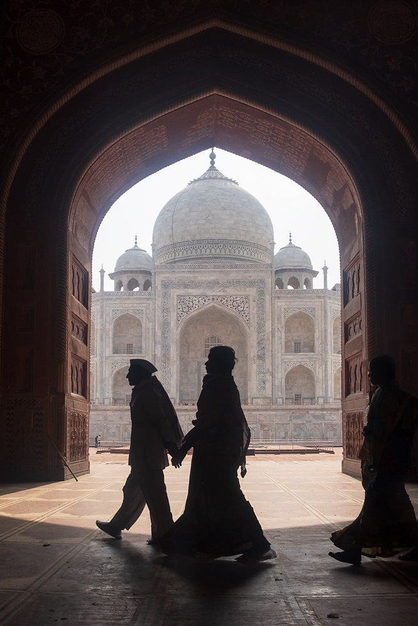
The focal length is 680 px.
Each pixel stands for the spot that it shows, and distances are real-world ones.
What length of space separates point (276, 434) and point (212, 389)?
18.3m

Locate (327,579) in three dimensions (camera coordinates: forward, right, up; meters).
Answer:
(3.01, 0.53, -1.19)

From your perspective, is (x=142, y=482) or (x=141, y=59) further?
(x=141, y=59)

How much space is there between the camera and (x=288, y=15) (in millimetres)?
7586

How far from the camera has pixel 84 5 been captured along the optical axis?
734cm

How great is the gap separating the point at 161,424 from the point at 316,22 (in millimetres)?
5612

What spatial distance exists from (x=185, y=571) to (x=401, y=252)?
5352 mm

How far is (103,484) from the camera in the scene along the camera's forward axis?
23.6 ft

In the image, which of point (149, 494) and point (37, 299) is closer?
point (149, 494)

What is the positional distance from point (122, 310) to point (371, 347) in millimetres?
20721

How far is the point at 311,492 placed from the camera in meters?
6.50

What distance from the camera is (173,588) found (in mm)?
2838

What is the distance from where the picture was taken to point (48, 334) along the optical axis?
763 cm

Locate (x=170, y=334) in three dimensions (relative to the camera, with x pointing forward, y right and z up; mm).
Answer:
(26172, -1502, -836)

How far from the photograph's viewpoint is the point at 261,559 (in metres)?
3.36

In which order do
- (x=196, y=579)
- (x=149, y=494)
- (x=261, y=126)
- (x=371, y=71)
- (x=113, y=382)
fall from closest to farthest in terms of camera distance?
(x=196, y=579), (x=149, y=494), (x=371, y=71), (x=261, y=126), (x=113, y=382)

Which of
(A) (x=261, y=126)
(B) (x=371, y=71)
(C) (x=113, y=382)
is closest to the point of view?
(B) (x=371, y=71)

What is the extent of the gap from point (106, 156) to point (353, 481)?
4.97 m

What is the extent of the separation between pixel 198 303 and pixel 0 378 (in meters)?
18.7

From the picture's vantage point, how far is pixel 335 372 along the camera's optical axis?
28922mm

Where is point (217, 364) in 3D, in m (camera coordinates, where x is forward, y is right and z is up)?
(3.54, 0.05, -0.27)

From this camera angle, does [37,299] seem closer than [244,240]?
Yes

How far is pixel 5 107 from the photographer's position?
7508mm
